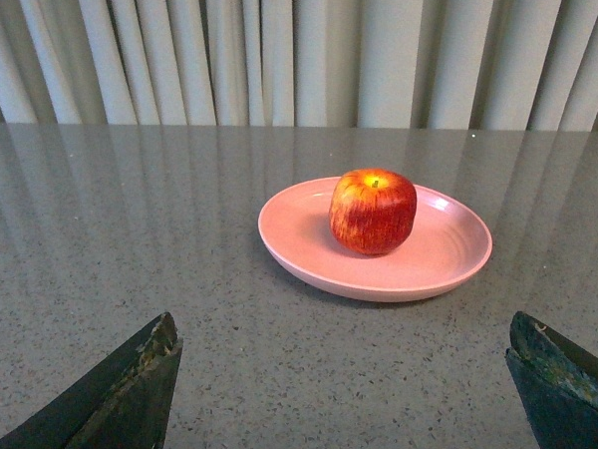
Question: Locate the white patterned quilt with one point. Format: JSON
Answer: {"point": null}

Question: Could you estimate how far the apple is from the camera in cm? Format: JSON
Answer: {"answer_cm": 29.9}

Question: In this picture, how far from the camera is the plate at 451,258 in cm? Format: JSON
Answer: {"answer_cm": 32.9}

